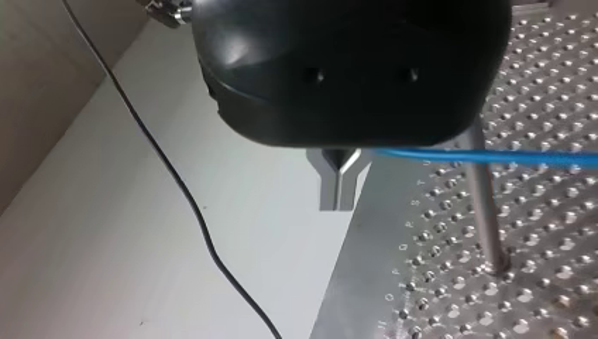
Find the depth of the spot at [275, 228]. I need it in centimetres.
130 centimeters
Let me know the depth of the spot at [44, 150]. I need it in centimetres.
215 centimeters
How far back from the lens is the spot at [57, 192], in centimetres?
191 centimeters
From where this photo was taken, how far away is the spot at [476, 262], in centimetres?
29 centimeters
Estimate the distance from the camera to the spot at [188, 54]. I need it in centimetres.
223 centimeters
